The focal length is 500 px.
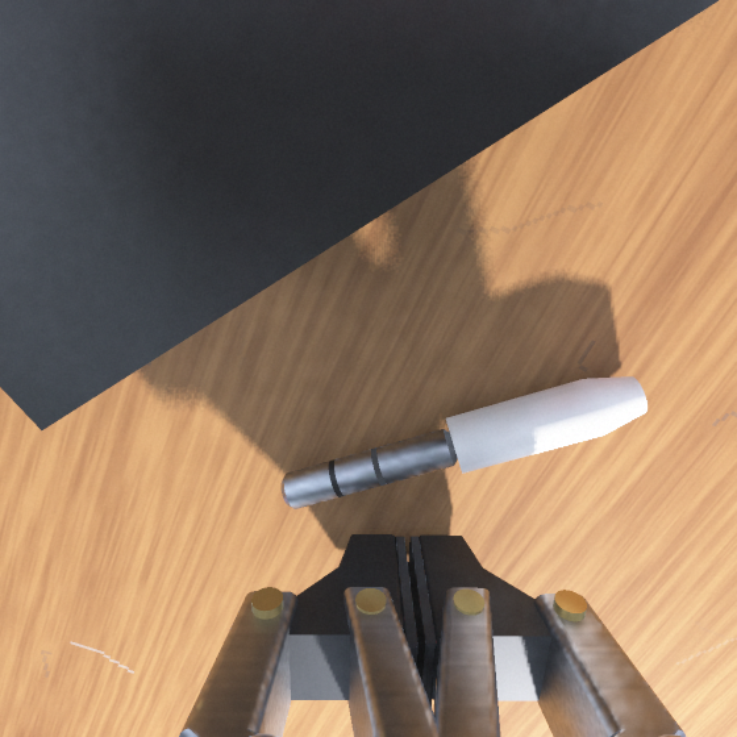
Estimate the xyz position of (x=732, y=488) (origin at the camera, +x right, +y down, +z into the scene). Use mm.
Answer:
(66, 22, 91)

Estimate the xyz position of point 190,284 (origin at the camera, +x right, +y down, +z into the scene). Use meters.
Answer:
(-0.009, -0.004, 0.025)

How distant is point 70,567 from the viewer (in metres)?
0.099

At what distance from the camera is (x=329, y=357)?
83 mm

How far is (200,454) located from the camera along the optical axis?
0.294 feet

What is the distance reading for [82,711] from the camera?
0.115m

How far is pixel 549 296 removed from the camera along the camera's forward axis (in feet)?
0.258

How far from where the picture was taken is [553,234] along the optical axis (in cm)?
7.5

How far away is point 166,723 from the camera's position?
11.6 cm

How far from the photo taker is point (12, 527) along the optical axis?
0.096 m
